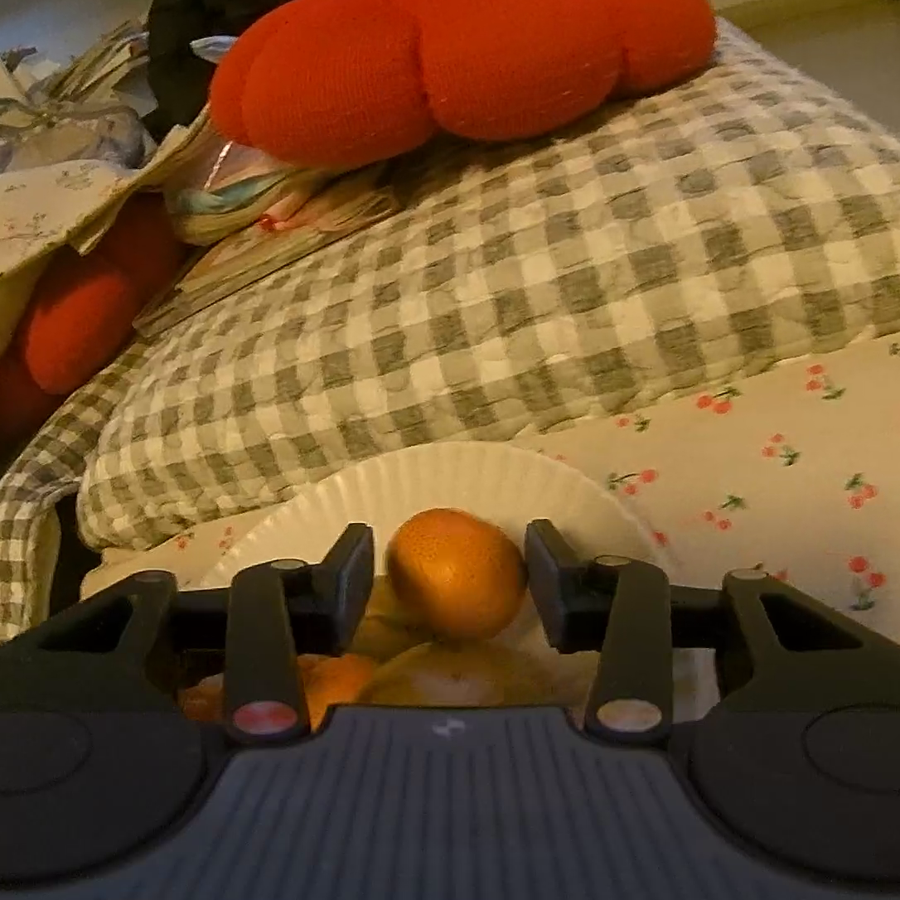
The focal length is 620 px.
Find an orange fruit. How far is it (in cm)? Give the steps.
Pixel: (452, 565)
Edge pixels: (416, 614), (499, 529)
Size in the image = √((499 - 416)² + (614 - 529)²) = 119 px
Actual size ≈ 2.7 cm
Distance from the camera = focal length · actual size / size in the image = 620 · 2.7 / 119 = 14.1 cm
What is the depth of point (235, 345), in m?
0.343
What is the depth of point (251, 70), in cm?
33.7
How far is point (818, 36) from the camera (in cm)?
134.6
